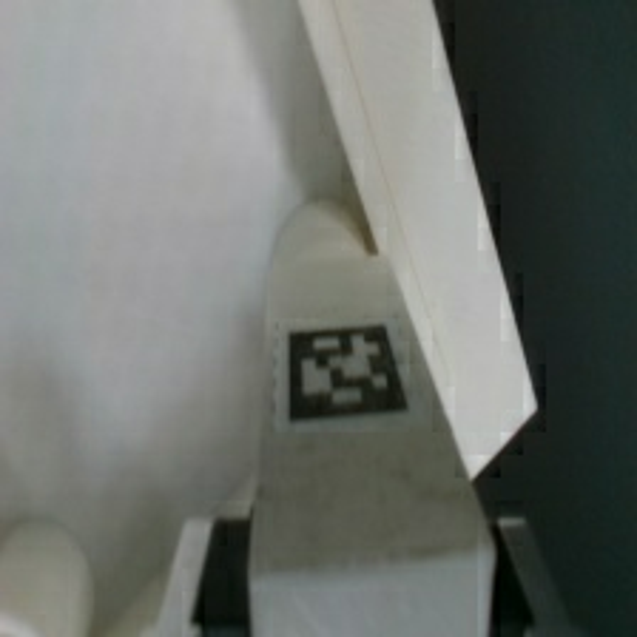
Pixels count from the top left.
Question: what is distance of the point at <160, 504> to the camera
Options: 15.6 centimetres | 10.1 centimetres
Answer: 15.6 centimetres

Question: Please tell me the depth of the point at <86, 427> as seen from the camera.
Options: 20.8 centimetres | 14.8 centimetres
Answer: 14.8 centimetres

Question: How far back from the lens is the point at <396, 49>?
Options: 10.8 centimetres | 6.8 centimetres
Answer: 10.8 centimetres

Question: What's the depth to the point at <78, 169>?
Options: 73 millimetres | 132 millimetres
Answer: 132 millimetres

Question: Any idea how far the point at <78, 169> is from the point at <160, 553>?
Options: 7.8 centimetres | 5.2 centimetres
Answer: 7.8 centimetres

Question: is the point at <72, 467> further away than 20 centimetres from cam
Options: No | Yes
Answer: No

